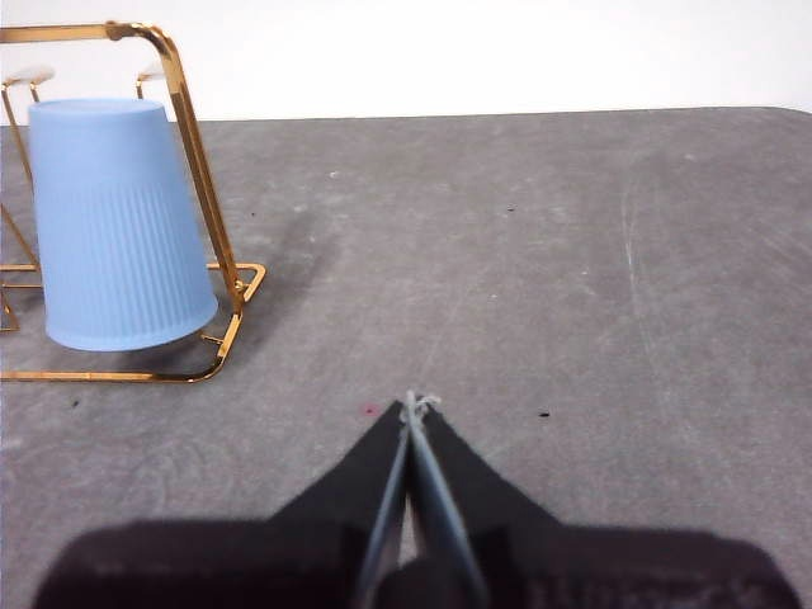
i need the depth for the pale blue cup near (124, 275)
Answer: Approx. 0.263 m
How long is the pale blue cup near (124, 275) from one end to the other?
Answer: Approx. 0.113 m
